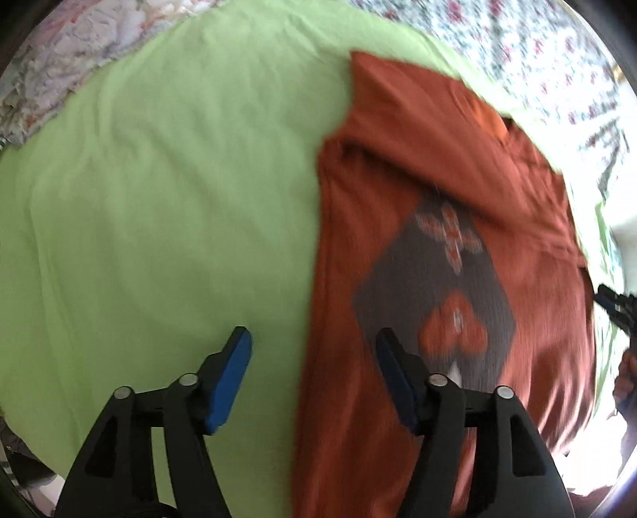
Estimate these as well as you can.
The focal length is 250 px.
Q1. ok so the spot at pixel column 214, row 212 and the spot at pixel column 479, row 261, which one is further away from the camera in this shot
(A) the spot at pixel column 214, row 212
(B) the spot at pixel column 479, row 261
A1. (B)

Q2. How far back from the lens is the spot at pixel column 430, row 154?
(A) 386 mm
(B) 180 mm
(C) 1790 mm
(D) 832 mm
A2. (B)

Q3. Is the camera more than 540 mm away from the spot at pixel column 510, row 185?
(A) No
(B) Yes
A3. (A)

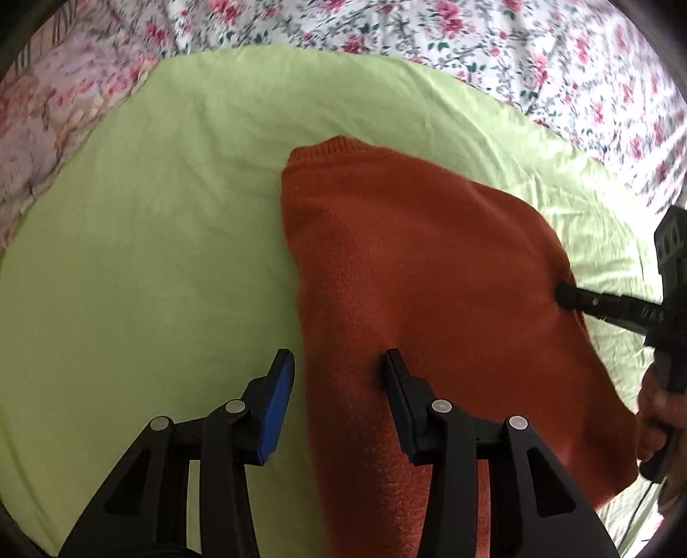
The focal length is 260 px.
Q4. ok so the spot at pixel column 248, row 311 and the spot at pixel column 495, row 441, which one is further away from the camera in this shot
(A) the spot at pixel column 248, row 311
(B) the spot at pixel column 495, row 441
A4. (A)

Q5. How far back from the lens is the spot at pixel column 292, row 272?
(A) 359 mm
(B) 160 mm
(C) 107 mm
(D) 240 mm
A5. (B)

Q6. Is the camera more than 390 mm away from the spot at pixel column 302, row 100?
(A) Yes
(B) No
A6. (B)

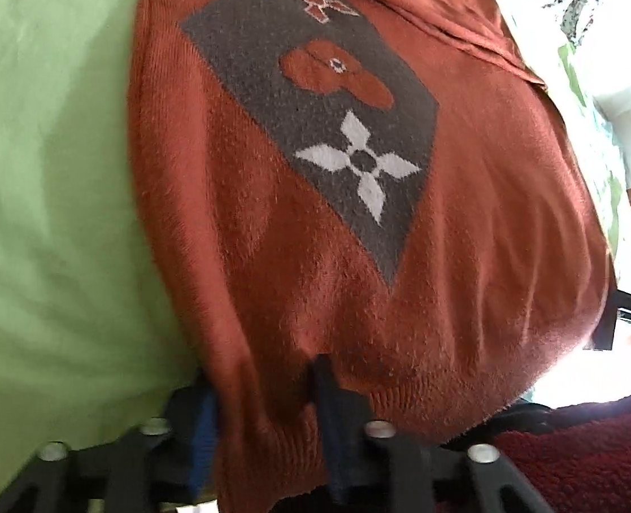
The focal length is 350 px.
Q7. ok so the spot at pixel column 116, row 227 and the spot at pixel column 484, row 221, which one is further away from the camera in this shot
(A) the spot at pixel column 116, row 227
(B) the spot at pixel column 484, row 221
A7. (B)

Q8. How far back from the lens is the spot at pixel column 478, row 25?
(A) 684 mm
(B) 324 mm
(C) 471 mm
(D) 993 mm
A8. (B)

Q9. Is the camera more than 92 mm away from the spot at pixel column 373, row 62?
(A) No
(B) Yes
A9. (B)

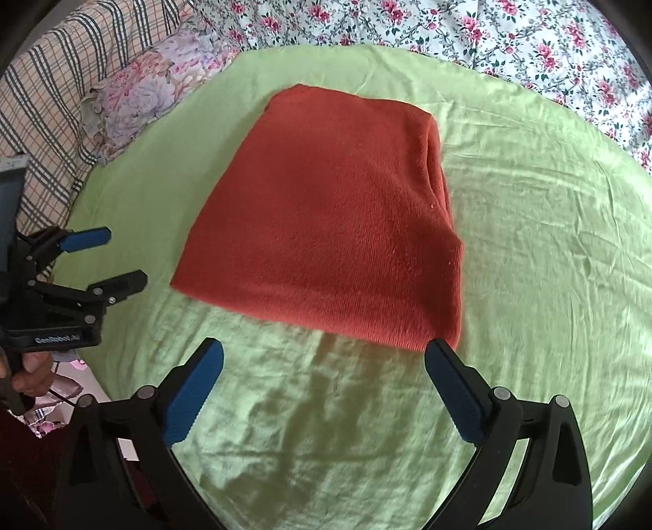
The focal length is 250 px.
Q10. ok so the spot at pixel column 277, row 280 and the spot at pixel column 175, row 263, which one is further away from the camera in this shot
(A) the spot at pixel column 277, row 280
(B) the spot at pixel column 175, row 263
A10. (B)

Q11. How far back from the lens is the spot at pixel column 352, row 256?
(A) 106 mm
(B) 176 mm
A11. (B)

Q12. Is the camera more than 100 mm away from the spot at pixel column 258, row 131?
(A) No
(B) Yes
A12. (B)

